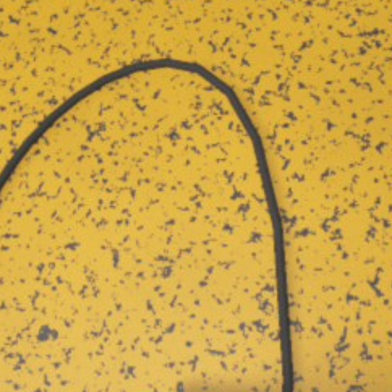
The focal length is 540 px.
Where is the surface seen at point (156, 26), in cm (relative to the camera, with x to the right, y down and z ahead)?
(-1.5, -6.4, 20.6)

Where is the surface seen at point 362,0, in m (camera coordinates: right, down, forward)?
(0.061, -0.071, 0.202)

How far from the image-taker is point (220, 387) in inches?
6.25

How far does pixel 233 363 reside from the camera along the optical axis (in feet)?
0.53

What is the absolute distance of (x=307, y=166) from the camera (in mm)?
181

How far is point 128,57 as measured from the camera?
20.3 cm

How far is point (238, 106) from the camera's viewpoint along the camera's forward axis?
18.8 cm

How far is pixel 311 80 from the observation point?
192 millimetres

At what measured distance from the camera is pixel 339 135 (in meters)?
0.18

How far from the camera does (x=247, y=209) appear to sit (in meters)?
0.18

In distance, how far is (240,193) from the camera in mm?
180
